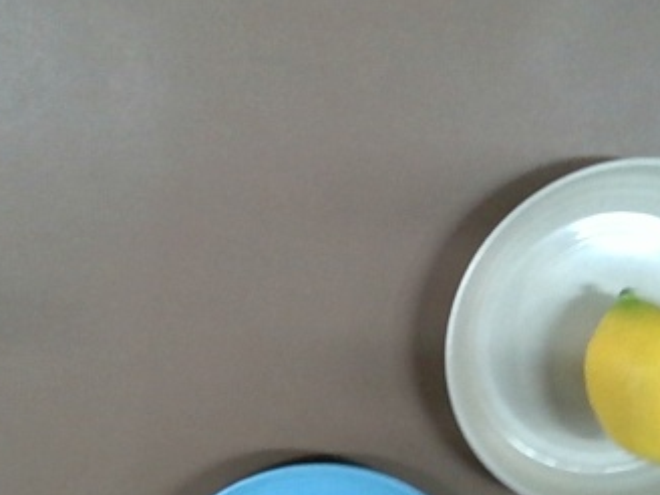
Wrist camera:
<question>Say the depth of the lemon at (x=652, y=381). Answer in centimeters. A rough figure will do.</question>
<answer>38 centimeters.</answer>
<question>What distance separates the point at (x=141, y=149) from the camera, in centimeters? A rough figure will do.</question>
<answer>I'd estimate 41 centimeters.</answer>
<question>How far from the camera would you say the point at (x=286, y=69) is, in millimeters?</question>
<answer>I'd estimate 409 millimeters.</answer>
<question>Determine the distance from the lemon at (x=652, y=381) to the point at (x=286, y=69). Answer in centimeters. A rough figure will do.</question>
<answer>That's roughly 24 centimeters.</answer>
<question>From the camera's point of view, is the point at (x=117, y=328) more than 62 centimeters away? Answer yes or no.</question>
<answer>No</answer>
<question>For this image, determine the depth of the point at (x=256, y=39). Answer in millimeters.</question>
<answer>Roughly 406 millimeters.</answer>
